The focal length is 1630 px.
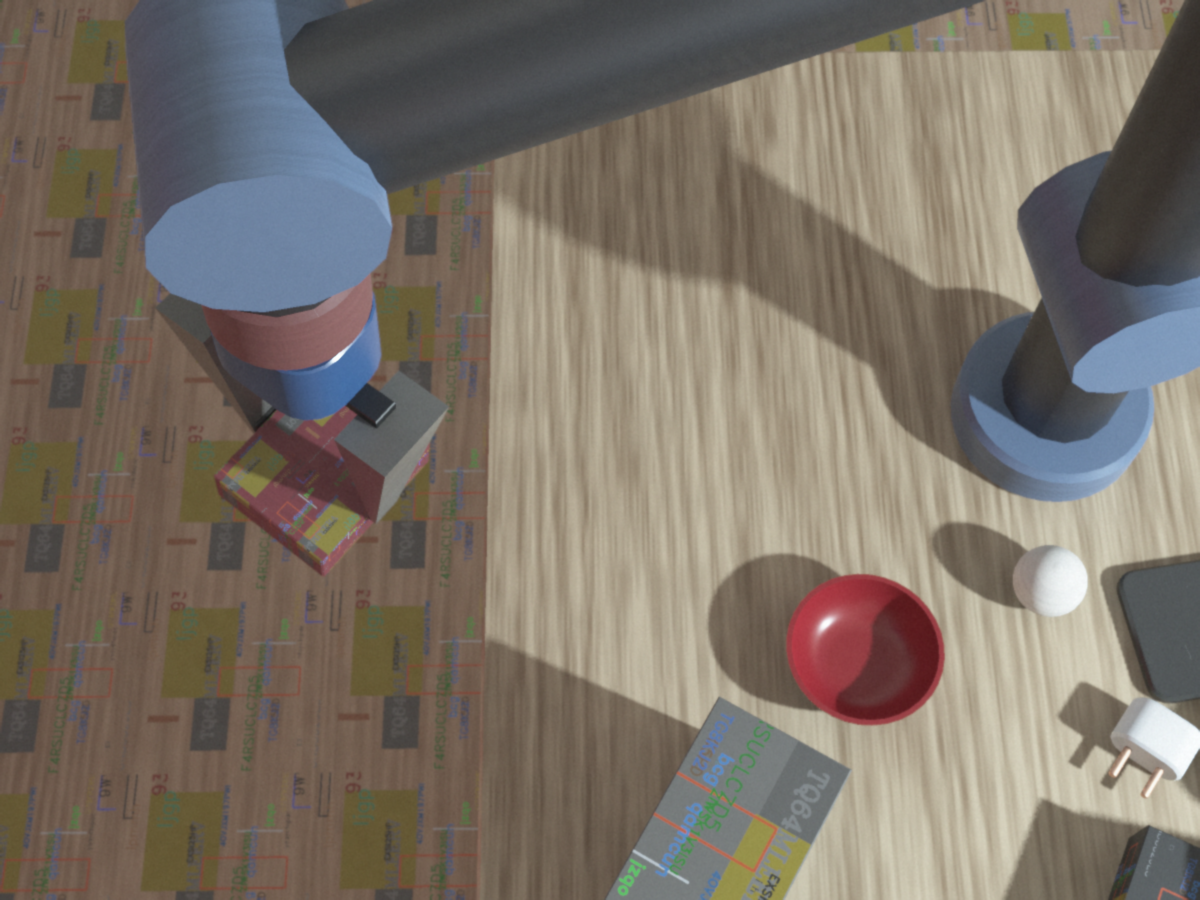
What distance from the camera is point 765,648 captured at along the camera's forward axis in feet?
2.978

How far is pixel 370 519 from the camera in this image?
822 millimetres

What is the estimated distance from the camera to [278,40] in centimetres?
55.4

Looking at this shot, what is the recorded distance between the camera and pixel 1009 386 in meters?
0.921

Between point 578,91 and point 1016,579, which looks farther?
point 1016,579

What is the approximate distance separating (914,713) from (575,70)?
48.0 centimetres

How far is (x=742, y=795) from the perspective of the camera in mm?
799

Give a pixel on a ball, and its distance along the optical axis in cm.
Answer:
(1049, 580), 88.4 cm

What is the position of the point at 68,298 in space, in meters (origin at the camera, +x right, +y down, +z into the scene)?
(-0.564, -0.161, 1.725)

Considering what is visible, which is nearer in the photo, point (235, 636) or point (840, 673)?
point (840, 673)

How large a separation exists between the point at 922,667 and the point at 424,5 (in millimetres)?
496

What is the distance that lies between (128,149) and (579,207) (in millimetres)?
945

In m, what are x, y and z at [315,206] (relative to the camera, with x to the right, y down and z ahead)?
(-0.096, -0.082, 0.547)

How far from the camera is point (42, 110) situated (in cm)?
182.6

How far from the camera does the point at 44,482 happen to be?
163.5 centimetres

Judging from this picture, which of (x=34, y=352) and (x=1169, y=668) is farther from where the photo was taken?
(x=34, y=352)

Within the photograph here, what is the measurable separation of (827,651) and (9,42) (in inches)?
54.39

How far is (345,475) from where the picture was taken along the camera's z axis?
32.38 inches
